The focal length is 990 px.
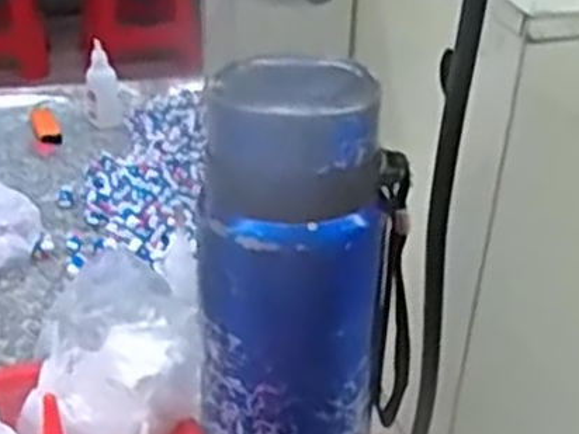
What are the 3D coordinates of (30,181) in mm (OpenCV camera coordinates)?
(-253, -34, 953)

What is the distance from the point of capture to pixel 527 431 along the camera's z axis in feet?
1.849

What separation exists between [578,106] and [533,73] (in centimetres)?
3.2

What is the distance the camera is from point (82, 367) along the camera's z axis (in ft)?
1.629

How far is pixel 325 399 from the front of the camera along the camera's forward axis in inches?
16.80

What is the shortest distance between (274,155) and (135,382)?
0.530 ft

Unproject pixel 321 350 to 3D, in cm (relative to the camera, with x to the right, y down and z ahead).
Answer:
(1.3, 5.5, 41.1)

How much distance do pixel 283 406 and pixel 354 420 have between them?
3.7 cm

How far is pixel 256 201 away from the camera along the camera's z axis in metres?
0.391

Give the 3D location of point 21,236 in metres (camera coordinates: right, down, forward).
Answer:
(-0.219, 0.016, 0.795)

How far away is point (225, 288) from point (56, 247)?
449 millimetres

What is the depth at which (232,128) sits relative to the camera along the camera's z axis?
0.391 m

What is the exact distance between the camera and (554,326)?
1.741ft

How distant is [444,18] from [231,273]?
0.190 metres

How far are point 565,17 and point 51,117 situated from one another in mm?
753

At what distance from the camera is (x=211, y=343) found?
433mm

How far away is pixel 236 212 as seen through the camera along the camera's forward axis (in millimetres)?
397

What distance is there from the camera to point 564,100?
0.452 meters
